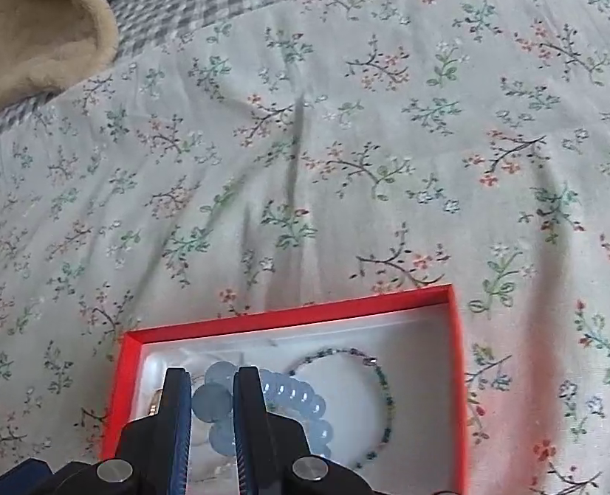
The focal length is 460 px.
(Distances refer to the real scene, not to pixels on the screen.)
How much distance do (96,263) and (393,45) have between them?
1.060 ft

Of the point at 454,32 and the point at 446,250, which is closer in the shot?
the point at 446,250

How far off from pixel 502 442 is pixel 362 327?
0.094 m

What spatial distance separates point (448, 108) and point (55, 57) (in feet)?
1.593

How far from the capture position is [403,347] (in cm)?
19.6

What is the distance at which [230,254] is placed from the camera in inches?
12.39

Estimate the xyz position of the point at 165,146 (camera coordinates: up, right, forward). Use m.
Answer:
(0.105, -0.141, 0.442)

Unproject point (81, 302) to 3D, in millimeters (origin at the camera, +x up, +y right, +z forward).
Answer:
(-46, -186, 346)

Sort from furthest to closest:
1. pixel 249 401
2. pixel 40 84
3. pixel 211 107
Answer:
pixel 40 84 → pixel 211 107 → pixel 249 401

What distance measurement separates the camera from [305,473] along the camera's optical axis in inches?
3.01

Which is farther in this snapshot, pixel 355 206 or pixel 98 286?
pixel 98 286

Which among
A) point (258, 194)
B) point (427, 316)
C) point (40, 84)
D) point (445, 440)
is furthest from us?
point (40, 84)

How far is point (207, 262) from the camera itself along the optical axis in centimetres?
31.6

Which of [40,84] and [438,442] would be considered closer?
[438,442]

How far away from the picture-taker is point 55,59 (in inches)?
19.42

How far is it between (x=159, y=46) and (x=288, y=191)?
250 mm

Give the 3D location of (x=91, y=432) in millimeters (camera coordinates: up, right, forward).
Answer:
(-130, -144, 271)

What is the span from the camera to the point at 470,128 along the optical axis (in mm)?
305

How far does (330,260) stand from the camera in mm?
280

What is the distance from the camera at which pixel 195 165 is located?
1.342 feet

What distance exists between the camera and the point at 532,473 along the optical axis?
178 millimetres

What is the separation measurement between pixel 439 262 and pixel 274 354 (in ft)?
0.354

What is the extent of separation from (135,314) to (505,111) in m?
0.316
